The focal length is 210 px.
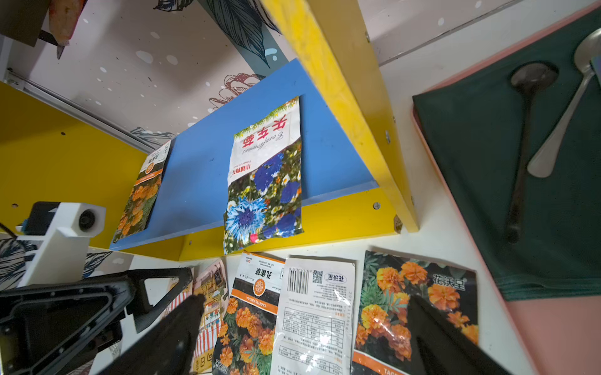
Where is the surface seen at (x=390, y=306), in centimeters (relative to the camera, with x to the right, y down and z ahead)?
(10.1, 12.8, 23.7)

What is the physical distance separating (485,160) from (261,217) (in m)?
0.254

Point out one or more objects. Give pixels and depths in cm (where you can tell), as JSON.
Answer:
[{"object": "pink tray", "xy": [558, 334]}, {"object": "green cloth", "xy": [488, 187], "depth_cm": 22.8}]

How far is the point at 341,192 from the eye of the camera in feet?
0.556

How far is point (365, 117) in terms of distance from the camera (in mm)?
105

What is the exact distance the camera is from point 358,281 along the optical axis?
270 mm

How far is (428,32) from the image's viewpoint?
1.254ft

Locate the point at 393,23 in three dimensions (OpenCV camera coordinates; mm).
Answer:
(167, -273, 380)

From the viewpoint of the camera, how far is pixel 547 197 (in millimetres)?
201

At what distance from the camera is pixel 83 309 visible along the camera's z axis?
0.510ft

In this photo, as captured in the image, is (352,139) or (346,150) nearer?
(352,139)

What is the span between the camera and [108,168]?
16.22 inches

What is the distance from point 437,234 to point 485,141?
116mm

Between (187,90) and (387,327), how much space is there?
24.74 inches

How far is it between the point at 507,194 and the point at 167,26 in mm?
608

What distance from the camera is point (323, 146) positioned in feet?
0.634

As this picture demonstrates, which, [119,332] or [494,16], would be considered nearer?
[119,332]
